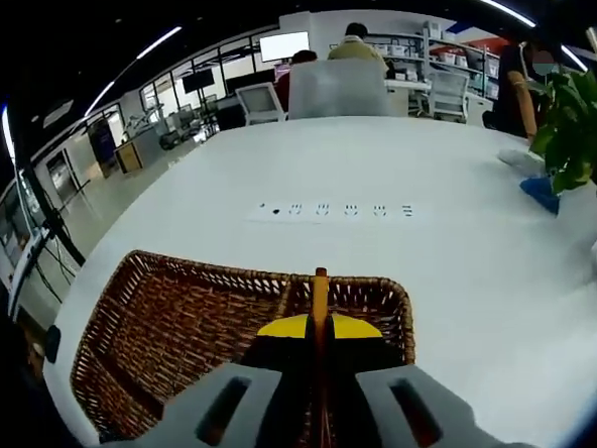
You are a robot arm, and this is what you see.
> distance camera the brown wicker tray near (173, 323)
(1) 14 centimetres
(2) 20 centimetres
2
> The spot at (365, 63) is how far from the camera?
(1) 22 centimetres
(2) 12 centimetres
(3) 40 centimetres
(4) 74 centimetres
4
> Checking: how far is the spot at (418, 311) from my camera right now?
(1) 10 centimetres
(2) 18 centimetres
2
